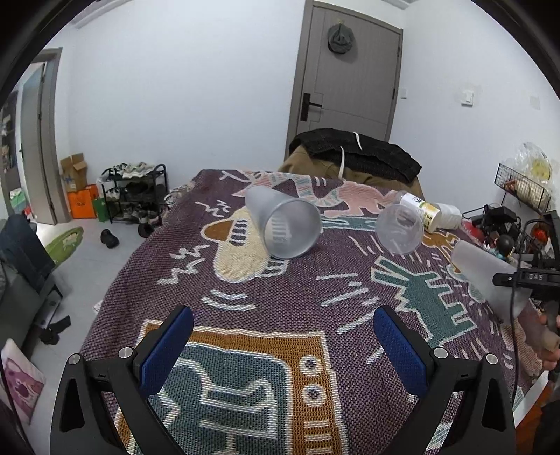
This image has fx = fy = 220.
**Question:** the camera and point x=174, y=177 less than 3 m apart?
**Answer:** yep

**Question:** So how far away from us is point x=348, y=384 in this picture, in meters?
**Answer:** Close to 0.15 m.

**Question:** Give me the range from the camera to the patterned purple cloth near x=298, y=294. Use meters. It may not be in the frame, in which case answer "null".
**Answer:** Looks like 0.24 m.

